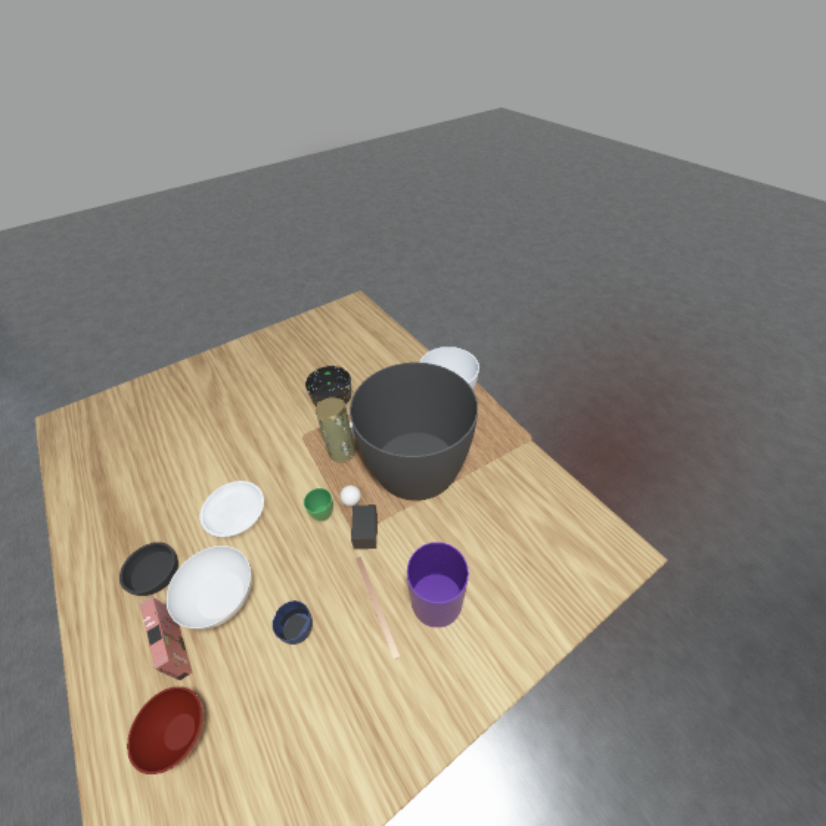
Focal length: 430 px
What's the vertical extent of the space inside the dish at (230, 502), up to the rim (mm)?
15
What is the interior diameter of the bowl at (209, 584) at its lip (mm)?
117
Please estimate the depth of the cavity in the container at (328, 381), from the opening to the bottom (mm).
44
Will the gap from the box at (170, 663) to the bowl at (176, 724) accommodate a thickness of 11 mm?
Yes.
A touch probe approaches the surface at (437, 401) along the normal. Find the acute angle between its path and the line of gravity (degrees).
81
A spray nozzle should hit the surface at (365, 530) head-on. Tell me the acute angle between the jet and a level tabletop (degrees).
89
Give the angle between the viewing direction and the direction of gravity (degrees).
42
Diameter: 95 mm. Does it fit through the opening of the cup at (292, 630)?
No.
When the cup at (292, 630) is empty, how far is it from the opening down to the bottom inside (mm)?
38
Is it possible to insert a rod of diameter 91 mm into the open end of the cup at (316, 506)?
No.
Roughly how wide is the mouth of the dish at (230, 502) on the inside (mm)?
100
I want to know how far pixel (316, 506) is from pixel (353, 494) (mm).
74
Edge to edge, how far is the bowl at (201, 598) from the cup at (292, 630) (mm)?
53
